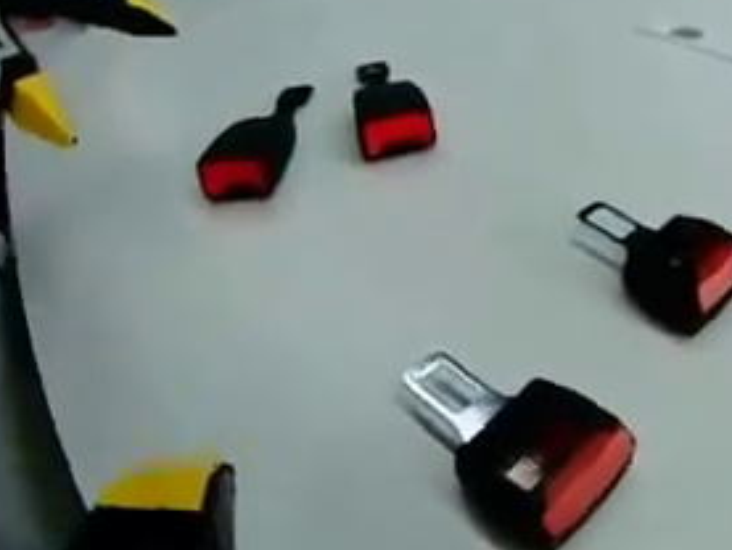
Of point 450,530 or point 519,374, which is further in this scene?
point 519,374

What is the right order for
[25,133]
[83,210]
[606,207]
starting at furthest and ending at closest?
1. [25,133]
2. [83,210]
3. [606,207]

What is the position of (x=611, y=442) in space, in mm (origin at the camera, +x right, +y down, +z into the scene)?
(76, 56, 161)

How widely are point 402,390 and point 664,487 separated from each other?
4.32 inches

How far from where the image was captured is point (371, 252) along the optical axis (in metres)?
0.290

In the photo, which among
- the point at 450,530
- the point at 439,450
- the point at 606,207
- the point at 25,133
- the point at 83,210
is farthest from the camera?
the point at 25,133

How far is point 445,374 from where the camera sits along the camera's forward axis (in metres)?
0.225

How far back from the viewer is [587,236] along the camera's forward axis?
0.270 meters

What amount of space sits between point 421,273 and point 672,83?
11.14 inches

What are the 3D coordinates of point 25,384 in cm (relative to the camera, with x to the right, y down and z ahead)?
(-20.6, 6.7, 28.2)

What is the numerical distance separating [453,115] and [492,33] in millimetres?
174

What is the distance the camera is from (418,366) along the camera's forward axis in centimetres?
23.1

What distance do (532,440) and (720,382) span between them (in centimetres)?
9.4

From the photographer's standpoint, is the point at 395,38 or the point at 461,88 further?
the point at 395,38

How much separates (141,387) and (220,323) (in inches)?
2.04

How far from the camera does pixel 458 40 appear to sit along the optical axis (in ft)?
1.617

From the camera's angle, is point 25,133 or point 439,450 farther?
point 25,133

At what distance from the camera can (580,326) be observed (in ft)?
0.757

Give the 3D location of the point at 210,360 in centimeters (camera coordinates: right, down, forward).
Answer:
(-7.5, 4.1, 25.6)

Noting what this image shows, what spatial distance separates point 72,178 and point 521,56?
402 millimetres

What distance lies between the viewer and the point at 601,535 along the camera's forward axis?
16.4 centimetres

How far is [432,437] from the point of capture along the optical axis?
208mm

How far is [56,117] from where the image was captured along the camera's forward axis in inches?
10.56
